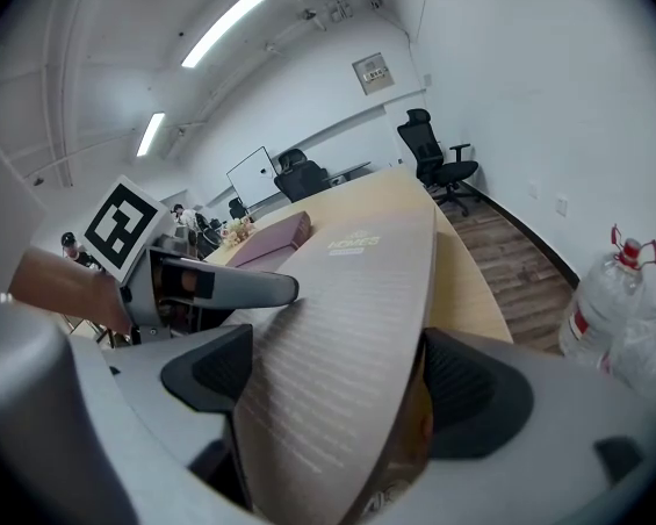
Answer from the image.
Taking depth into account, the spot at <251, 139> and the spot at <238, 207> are 56 inches apart.
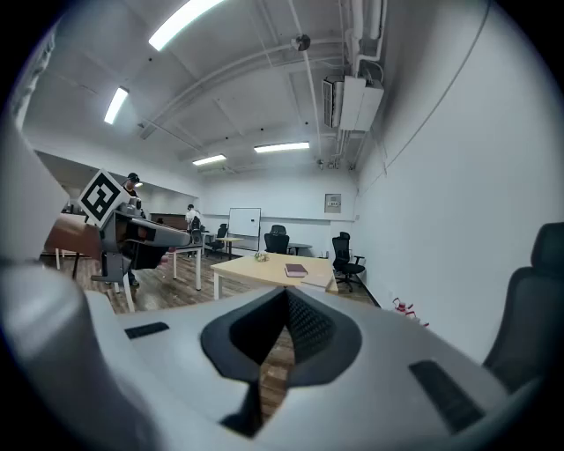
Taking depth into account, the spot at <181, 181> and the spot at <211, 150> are 73 inches apart.
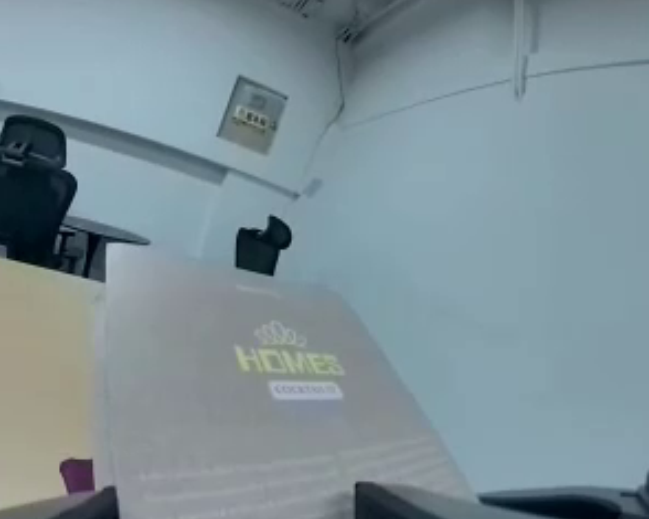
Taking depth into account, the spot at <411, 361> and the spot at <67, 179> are 67 inches apart.
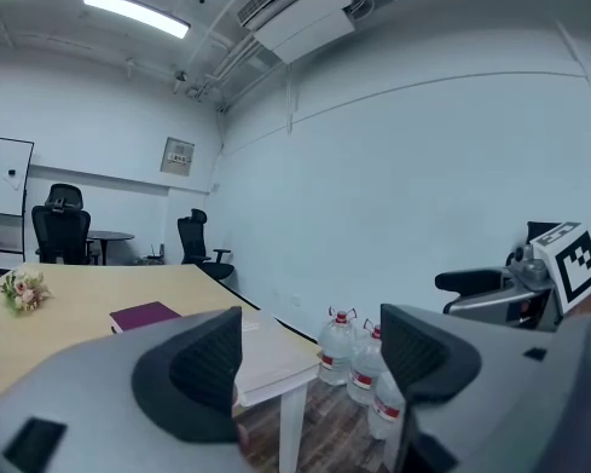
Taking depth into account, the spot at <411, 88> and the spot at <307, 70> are 52 inches apart.
